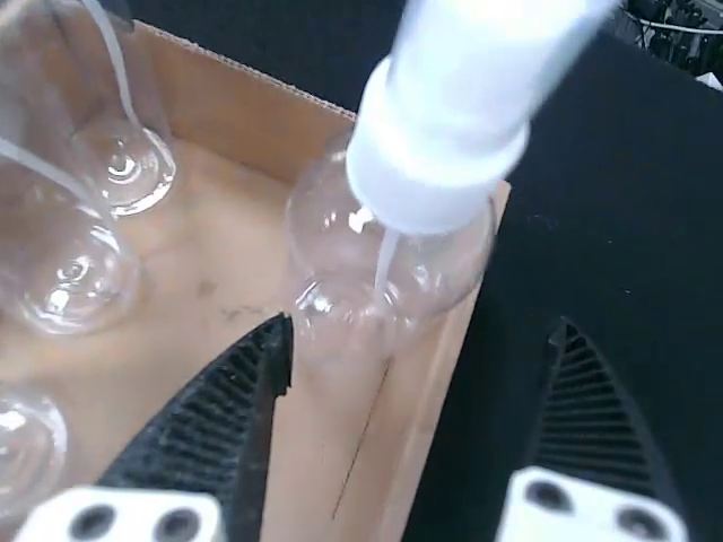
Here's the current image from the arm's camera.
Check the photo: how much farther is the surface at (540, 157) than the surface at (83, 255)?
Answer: Roughly 39 millimetres
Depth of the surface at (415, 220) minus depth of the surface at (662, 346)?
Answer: Roughly -110 millimetres
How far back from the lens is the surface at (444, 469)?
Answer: Roughly 163 millimetres
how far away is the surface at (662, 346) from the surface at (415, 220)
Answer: Roughly 154 millimetres
